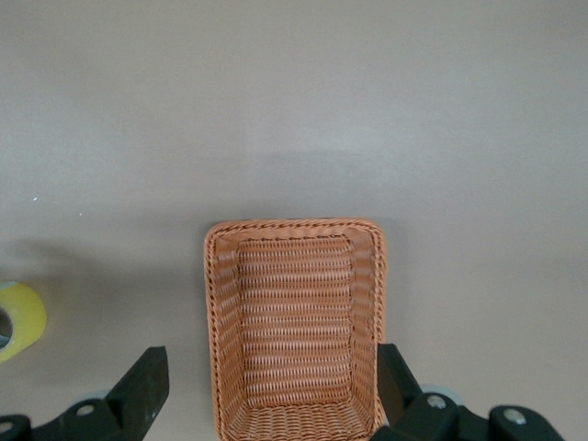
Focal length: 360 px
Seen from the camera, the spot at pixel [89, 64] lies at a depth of 20 in.
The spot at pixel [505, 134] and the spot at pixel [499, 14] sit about 7 in from each other.
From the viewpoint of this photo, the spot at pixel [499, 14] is 20 in away.
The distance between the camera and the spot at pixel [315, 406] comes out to 22 in.
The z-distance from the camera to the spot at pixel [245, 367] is 22 in.
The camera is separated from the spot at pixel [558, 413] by 22 in.
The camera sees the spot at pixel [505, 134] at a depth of 20 in.
